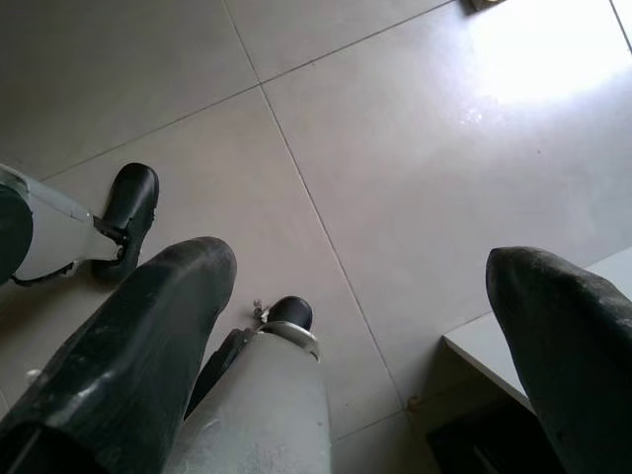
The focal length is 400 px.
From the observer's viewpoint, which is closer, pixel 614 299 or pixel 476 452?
pixel 614 299

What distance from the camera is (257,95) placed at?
0.64 meters

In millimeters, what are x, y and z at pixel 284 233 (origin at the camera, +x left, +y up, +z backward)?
(52, 0, -641)

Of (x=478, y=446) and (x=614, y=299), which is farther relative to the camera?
(x=478, y=446)

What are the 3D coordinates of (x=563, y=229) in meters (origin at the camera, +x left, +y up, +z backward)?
(-0.404, 0.006, -0.649)

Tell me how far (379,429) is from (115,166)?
1.985 ft

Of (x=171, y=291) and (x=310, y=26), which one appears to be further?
(x=310, y=26)

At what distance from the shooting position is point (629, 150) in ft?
2.13

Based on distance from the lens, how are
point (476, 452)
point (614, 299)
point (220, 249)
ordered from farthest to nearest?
point (476, 452) → point (220, 249) → point (614, 299)

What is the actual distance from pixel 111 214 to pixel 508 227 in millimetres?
620

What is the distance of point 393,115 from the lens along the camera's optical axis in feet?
2.11

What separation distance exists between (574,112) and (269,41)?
513mm

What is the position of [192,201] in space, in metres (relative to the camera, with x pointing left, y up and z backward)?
(0.201, 0.050, -0.638)

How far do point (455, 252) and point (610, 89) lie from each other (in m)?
0.37

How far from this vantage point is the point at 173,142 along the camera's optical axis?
2.100ft

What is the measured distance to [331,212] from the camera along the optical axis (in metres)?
0.64

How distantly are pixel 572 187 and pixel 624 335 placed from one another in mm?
703

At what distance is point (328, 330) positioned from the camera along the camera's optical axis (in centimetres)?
64.3

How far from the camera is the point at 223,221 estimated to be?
638 millimetres

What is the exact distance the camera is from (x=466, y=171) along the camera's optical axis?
646mm

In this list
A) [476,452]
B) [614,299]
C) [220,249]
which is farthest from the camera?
[476,452]

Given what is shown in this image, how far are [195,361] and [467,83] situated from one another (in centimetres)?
68.2

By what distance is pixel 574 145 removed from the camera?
0.65 m
